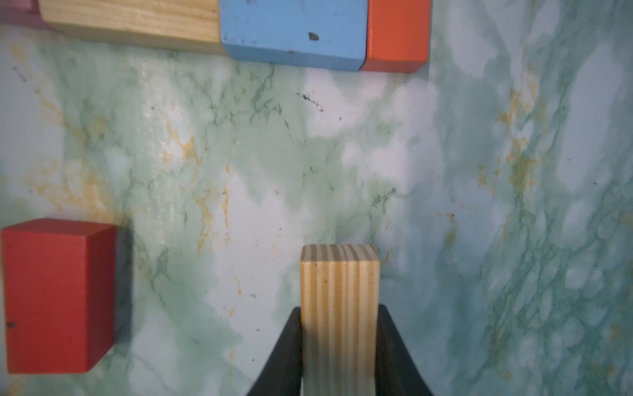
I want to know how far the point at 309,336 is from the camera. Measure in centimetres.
8.1 cm

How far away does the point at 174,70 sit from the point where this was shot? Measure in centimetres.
9.9 cm

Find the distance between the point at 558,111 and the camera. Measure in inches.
5.4 in

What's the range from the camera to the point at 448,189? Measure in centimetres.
13.2 cm

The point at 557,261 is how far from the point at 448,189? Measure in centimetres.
10.7 cm

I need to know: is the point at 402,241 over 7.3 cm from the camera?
yep

